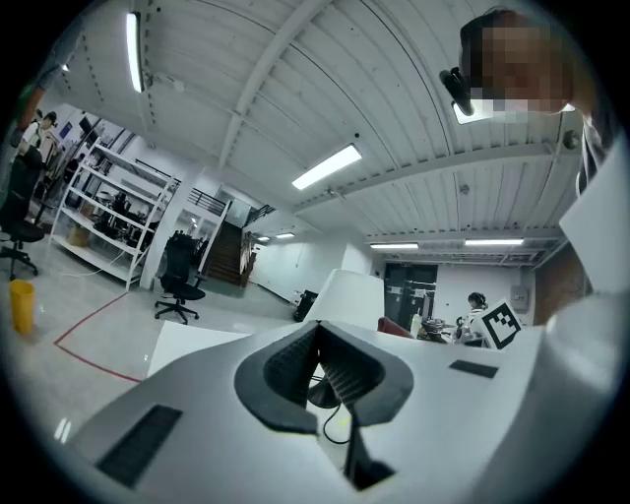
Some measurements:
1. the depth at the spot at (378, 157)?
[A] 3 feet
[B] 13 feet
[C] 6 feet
C
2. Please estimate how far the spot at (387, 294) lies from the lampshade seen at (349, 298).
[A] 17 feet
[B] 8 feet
A
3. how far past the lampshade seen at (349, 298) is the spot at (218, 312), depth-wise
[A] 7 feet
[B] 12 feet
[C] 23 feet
A
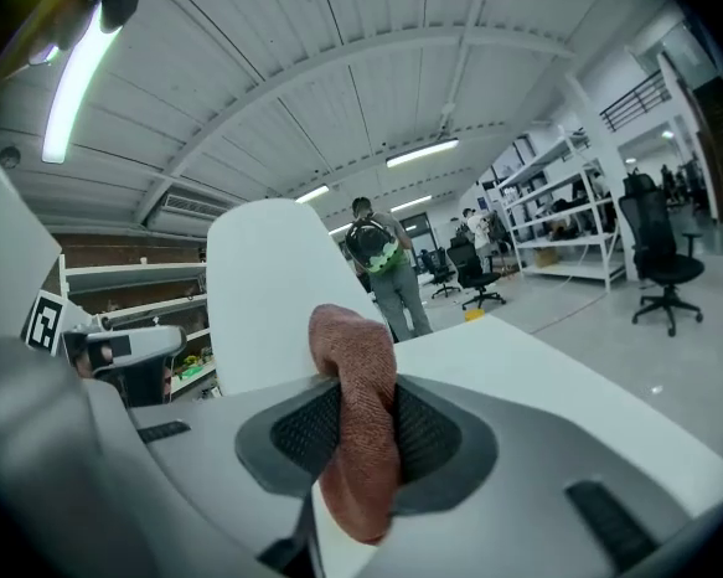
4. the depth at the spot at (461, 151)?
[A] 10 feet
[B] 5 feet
A
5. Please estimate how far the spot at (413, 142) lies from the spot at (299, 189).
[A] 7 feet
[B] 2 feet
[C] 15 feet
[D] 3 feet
A
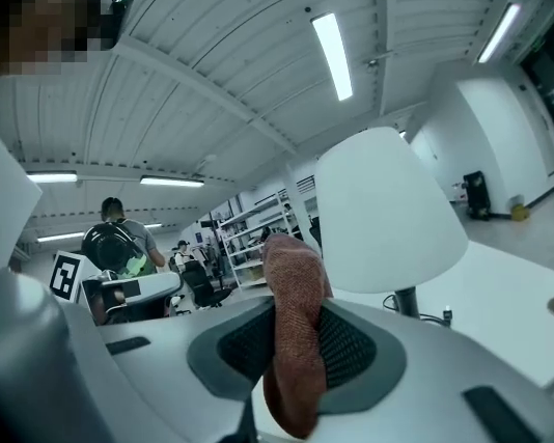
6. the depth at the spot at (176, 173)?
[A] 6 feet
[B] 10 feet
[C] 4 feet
B
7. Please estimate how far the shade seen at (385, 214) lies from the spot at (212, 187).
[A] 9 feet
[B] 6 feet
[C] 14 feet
C
